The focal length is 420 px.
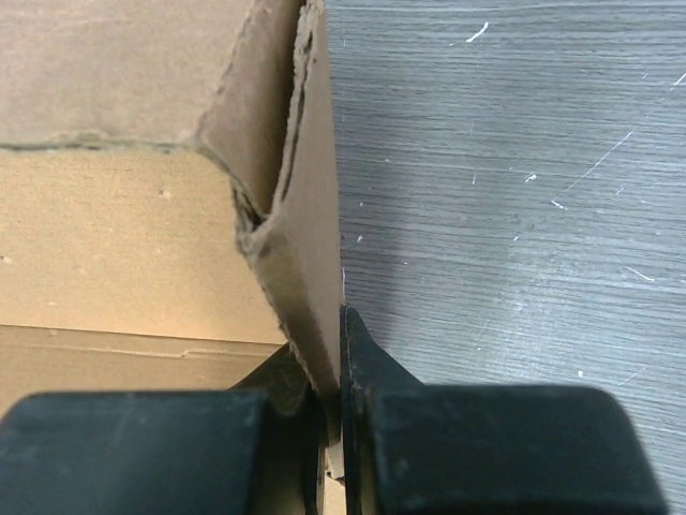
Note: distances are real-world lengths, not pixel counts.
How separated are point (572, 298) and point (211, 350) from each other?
0.596 feet

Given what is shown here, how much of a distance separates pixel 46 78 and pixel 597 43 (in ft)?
0.696

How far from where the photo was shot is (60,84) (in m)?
0.069

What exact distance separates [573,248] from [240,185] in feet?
0.600

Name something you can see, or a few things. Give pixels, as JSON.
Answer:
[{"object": "box floor", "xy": [118, 247]}]

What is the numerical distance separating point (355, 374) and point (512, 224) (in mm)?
146

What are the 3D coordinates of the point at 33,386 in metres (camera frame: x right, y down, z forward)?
(-0.156, 0.064, 0.214)

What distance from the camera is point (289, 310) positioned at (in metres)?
0.073

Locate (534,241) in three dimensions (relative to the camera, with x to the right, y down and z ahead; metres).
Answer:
(0.094, -0.010, 0.199)

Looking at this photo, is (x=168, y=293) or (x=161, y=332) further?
(x=161, y=332)

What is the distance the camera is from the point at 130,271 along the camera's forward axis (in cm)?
19.2

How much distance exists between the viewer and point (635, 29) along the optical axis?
182 millimetres

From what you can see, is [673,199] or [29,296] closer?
[673,199]

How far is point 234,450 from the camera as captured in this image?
0.036 meters

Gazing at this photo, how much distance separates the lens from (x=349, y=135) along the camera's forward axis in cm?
21.4

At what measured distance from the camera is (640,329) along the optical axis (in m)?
0.192

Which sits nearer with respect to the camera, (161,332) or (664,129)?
(664,129)

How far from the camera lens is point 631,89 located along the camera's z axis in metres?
0.184
